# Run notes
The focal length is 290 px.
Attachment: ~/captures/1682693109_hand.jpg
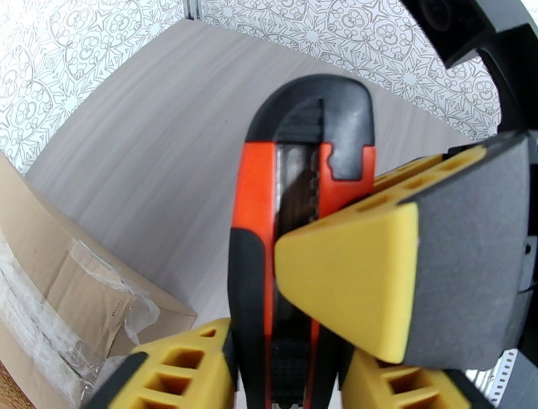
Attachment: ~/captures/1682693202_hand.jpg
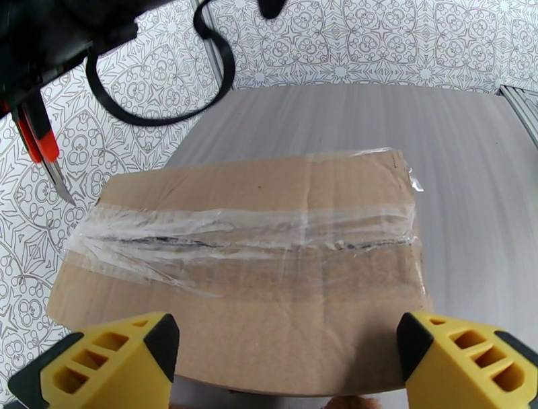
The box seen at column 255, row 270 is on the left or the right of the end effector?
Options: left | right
left
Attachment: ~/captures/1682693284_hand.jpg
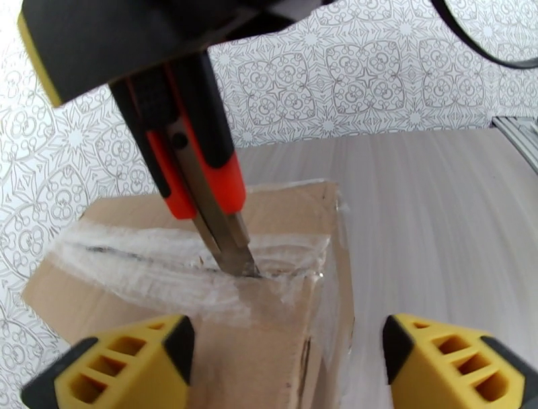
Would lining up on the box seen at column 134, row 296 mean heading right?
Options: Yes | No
No
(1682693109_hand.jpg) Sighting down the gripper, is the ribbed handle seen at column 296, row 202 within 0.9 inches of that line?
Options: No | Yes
No
